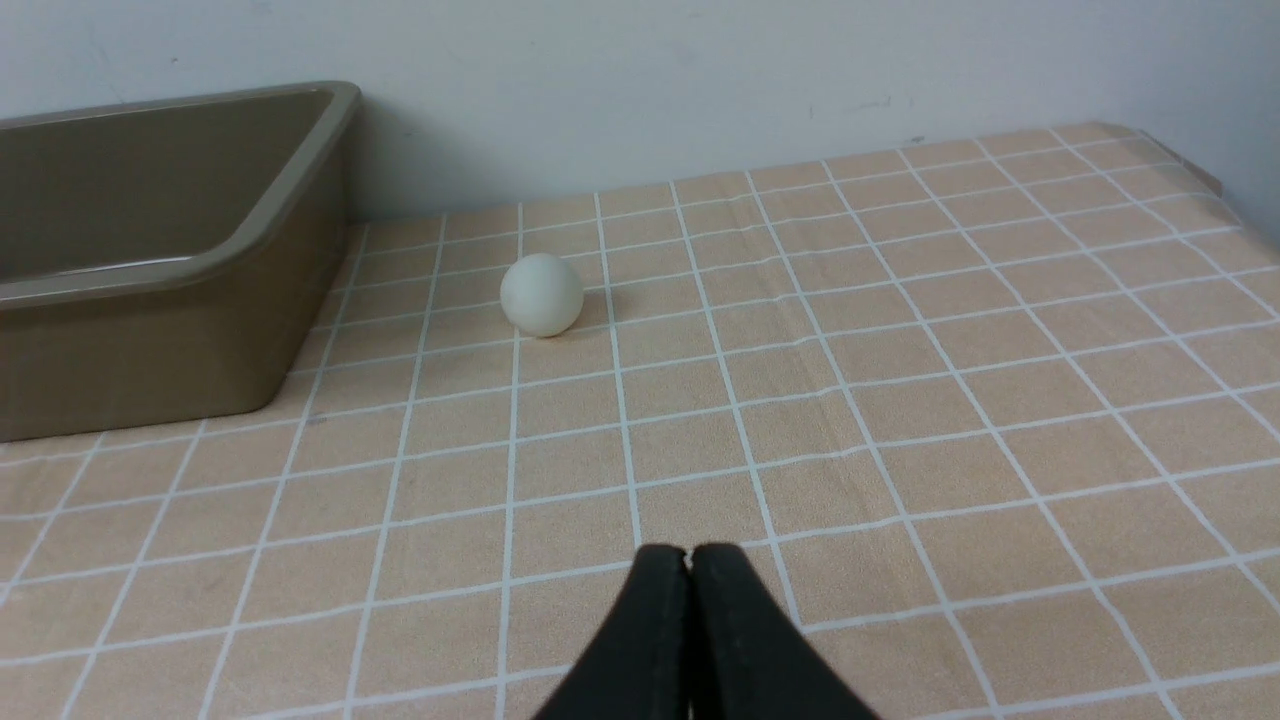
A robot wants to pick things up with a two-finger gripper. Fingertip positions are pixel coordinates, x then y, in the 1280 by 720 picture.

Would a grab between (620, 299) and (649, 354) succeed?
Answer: No

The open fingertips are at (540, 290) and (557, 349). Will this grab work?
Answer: Yes

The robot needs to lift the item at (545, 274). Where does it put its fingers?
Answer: [[499, 335], [599, 301]]

